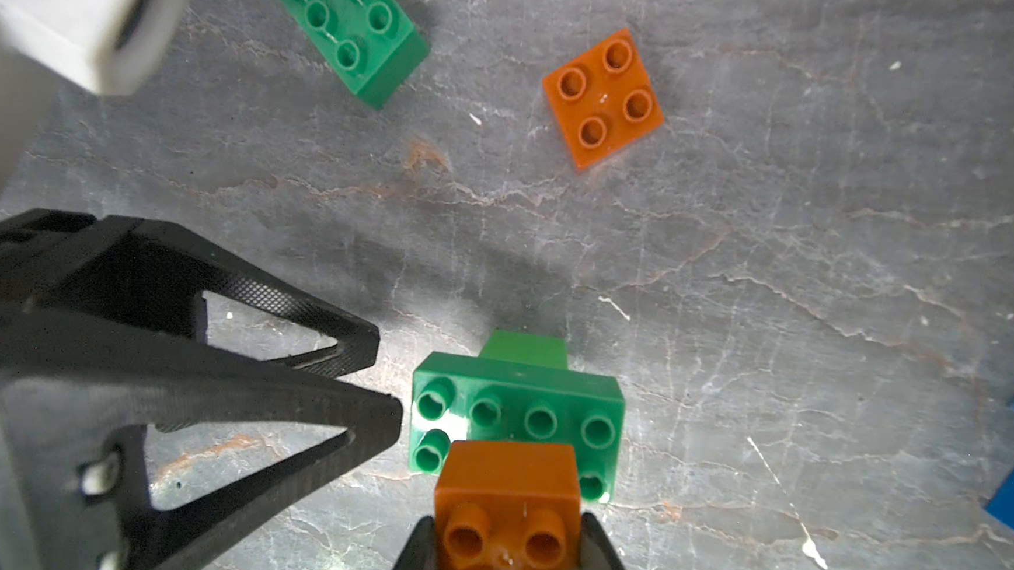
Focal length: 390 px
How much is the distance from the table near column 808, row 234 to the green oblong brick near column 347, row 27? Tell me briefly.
Straight line: 185 millimeters.
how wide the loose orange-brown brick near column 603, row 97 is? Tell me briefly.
Probably around 33 millimeters.
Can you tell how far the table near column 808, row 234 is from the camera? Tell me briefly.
150 millimeters, roughly.
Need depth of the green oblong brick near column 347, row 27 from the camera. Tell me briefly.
The green oblong brick near column 347, row 27 sits about 140 millimeters away.
